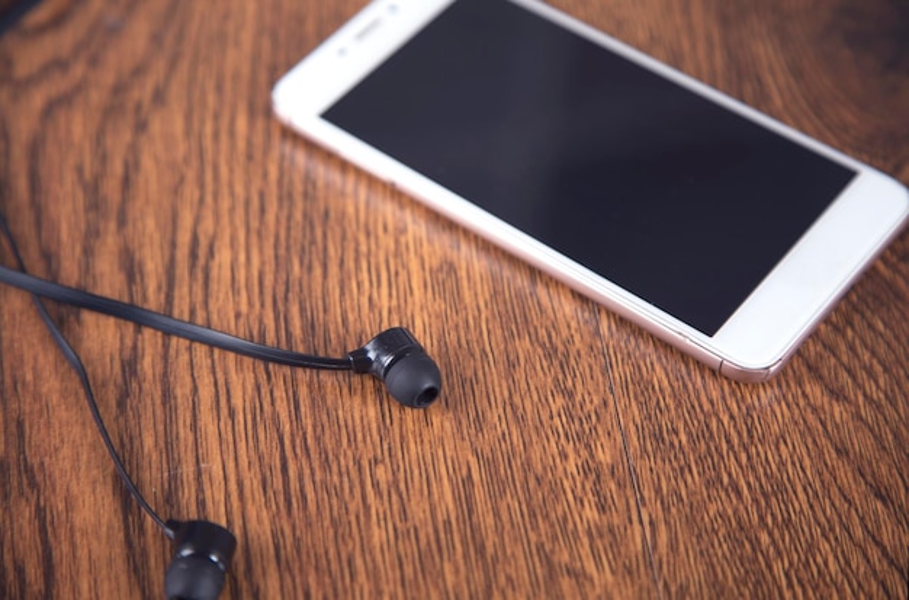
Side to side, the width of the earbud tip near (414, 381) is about 0.012 m.
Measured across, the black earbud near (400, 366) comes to 0.012 m.
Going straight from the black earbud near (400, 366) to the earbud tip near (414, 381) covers 0.005 m.
